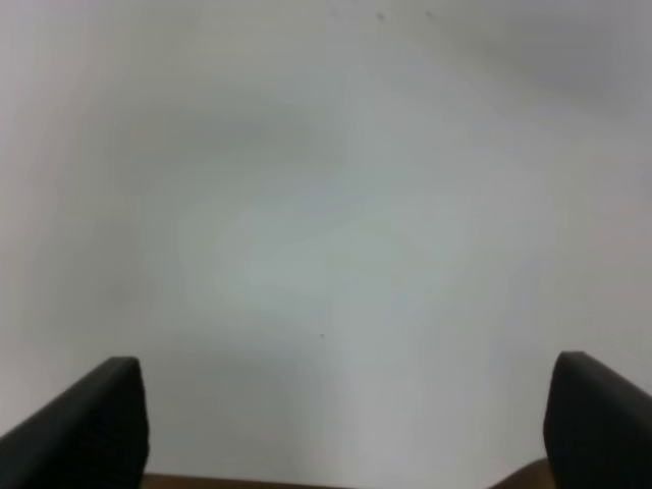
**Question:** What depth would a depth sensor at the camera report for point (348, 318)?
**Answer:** 14.3 inches

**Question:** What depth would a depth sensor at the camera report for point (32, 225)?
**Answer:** 14.5 inches

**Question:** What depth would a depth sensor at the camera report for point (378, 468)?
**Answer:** 13.6 inches

